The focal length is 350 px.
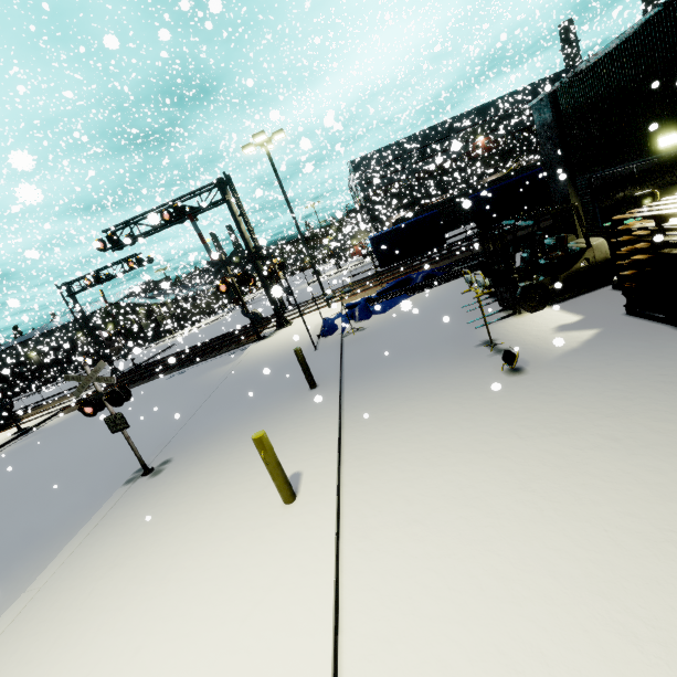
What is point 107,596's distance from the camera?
189 inches

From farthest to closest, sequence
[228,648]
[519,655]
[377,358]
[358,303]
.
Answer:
[358,303] > [377,358] > [228,648] > [519,655]

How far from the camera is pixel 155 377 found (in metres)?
23.1

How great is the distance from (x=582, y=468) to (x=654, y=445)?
0.81m

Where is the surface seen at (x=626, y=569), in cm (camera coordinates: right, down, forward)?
(239, 192, 298)

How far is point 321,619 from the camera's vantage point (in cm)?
340

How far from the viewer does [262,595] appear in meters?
3.89

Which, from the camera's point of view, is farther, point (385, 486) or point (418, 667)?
point (385, 486)

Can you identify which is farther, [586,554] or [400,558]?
[400,558]

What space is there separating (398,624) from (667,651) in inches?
76.1

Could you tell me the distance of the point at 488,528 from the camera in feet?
12.4

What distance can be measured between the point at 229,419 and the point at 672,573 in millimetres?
8819

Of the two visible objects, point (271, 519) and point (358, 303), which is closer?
point (271, 519)

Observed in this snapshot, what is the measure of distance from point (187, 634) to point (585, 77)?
13261 mm

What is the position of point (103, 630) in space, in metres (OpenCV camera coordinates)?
(-2.85, 3.53, 4.30)

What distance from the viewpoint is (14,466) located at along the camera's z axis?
589 inches

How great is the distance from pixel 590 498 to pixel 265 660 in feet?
11.6

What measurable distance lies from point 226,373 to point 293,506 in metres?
10.6

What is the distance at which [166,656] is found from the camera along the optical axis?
3.63 meters

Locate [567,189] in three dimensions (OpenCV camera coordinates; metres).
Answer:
(6.80, -4.44, 10.54)

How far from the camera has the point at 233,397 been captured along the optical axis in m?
11.4

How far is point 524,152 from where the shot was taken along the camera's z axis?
56.3 m

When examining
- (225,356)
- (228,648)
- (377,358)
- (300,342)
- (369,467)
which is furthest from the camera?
(225,356)
